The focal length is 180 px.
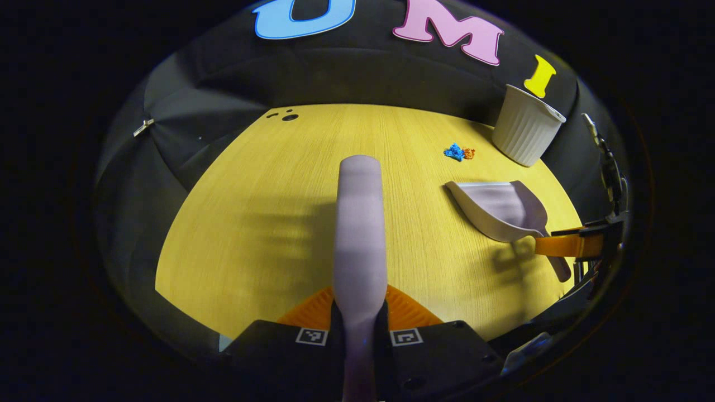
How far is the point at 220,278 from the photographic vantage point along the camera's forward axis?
197 millimetres

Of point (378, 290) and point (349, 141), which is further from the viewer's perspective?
point (349, 141)

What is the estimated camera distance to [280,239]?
0.822ft

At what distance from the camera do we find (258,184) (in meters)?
0.324

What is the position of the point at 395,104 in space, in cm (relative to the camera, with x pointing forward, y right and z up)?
(51.6, 13.4, 39.4)

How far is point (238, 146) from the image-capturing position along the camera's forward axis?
41.3 centimetres

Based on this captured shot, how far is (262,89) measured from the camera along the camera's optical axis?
0.429 m

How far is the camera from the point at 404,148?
39.7cm

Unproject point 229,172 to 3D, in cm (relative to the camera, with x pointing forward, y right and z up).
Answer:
(34.7, -30.9, 9.0)

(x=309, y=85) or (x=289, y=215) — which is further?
(x=309, y=85)

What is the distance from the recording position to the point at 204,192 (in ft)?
0.999

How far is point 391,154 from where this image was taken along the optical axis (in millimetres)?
382

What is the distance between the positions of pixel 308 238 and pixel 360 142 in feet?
0.938

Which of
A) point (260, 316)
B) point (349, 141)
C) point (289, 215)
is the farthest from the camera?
point (349, 141)

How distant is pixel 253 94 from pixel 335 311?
0.719m

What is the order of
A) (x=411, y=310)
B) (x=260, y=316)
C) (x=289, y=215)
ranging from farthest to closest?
(x=289, y=215)
(x=260, y=316)
(x=411, y=310)

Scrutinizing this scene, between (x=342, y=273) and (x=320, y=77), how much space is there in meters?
0.598

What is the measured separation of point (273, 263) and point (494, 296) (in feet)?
1.134

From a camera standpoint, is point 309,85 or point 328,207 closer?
point 328,207

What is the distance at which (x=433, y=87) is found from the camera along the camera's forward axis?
418 mm

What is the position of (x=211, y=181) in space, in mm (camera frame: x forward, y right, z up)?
(328, -354, 66)

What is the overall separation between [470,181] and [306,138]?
41.4cm

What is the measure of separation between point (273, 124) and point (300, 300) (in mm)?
558
